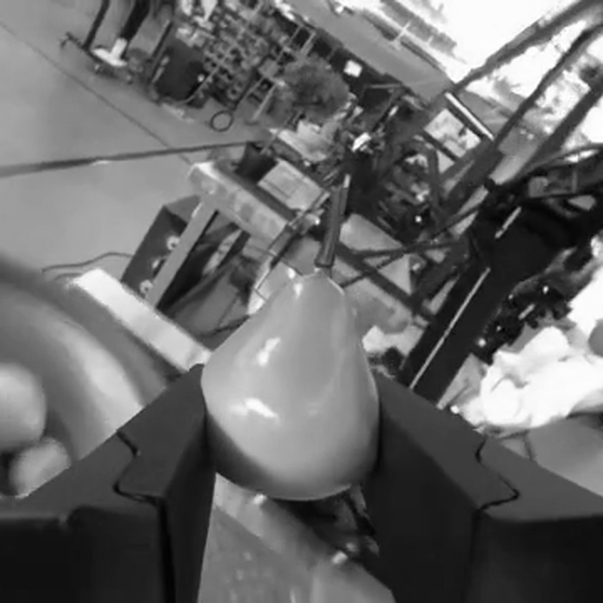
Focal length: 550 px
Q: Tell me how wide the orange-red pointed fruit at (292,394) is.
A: Approximately 26 millimetres
